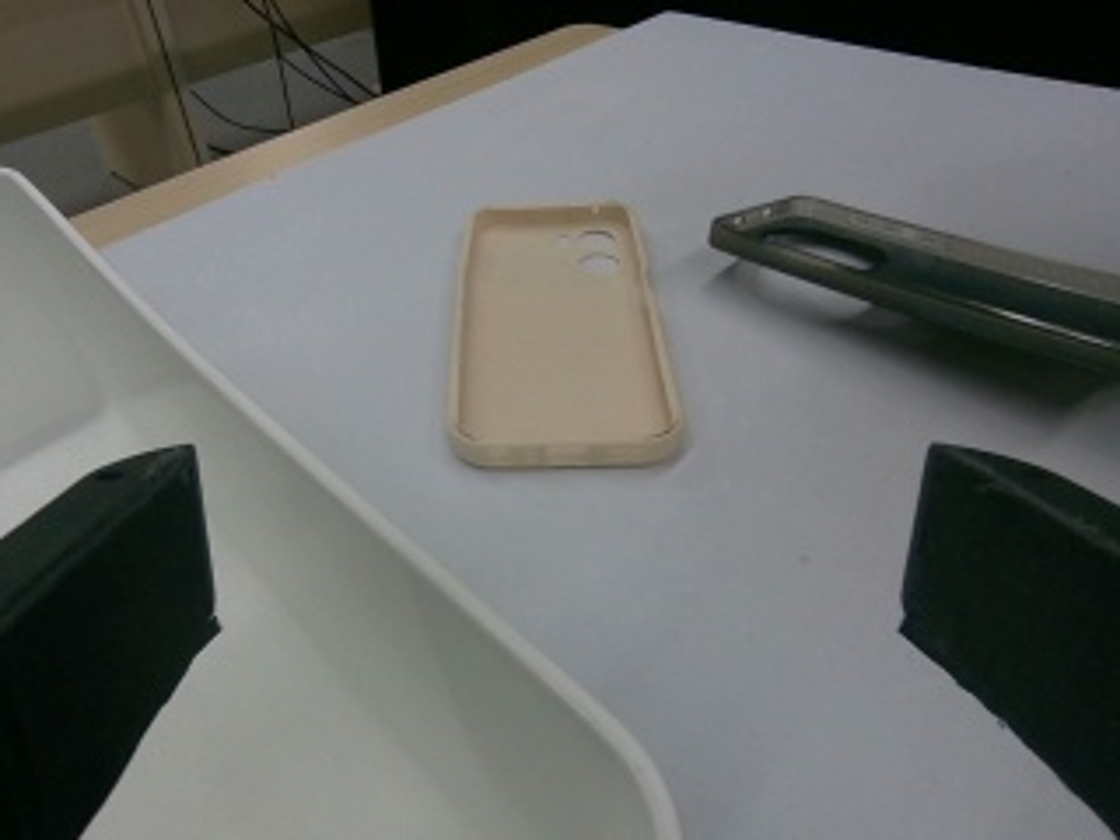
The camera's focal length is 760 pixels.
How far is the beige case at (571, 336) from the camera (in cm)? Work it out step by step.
Real size ≈ 8.4 cm
Endpoints: (456, 336), (663, 336)
Size in pixels = 663 - 456 = 207 px
Depth = focal length × real size / size in pixels = 760 × 8.4 / 207 = 30.8 cm
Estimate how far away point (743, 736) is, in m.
0.189
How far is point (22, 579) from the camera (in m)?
0.063
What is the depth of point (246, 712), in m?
0.199
